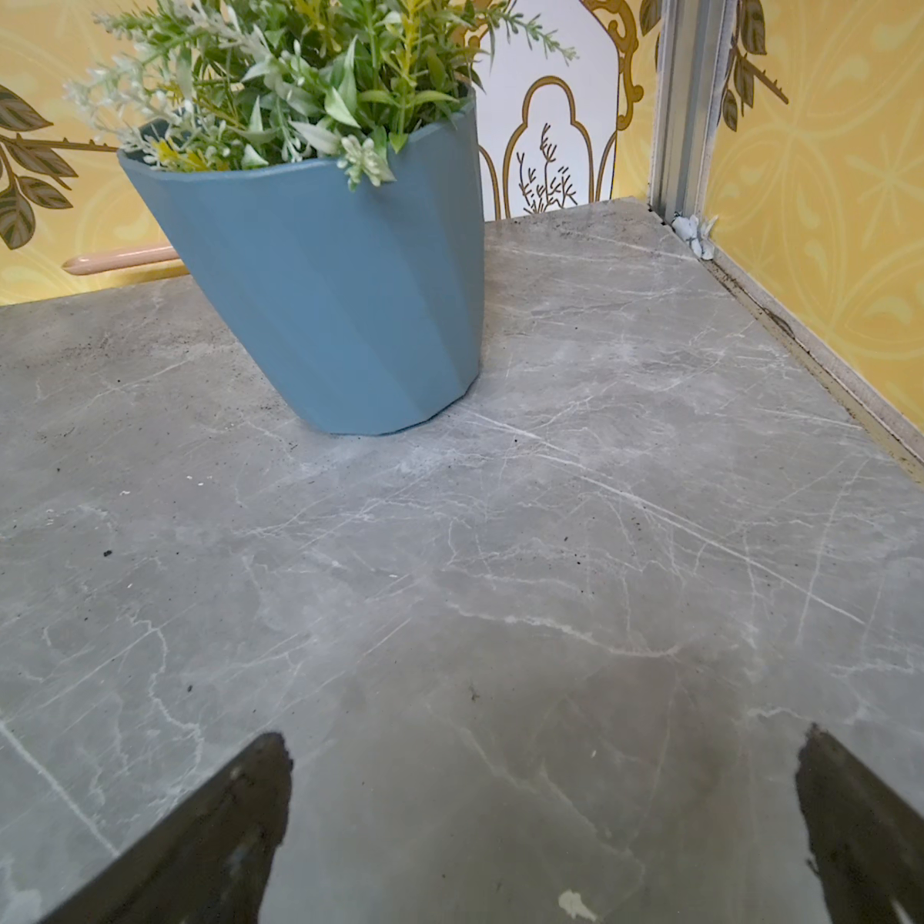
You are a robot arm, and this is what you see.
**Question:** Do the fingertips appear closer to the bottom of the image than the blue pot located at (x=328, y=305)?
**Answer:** yes

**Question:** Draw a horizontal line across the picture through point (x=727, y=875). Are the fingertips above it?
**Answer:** yes

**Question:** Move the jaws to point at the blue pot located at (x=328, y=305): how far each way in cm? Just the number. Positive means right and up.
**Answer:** (-8.2, +4.9)

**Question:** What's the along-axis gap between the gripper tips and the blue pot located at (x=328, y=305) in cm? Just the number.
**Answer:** 14.6

